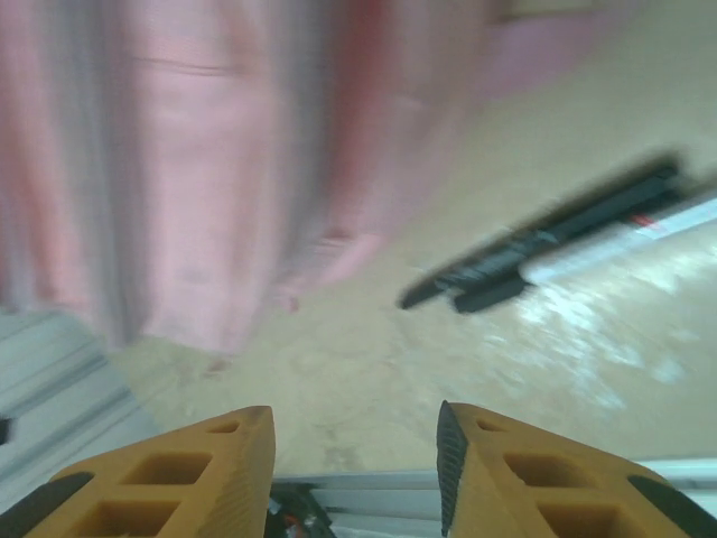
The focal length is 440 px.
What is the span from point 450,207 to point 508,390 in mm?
103

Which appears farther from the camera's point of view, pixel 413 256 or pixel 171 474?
pixel 413 256

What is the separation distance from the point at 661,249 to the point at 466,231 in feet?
0.247

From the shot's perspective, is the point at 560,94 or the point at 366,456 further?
the point at 366,456

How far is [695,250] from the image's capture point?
152mm

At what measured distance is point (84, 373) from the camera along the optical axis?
0.725 m

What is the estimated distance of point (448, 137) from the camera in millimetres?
186

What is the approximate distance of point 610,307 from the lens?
7.07 inches

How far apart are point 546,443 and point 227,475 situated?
0.168 feet

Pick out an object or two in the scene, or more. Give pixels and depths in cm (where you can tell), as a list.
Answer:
- blurred bag (202,146)
- pen (538,241): 18.0 cm

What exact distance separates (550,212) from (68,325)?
0.801m

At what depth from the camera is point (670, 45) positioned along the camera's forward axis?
132 millimetres

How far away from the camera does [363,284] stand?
0.261 m

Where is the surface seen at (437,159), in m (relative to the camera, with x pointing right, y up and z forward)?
(0.036, 0.047, 0.193)

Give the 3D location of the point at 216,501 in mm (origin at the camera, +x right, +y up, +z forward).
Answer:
(-19, -32, 59)

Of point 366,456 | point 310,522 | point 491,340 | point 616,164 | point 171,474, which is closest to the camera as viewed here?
point 171,474

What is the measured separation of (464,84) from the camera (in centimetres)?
17.3

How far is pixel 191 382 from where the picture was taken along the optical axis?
0.512 metres
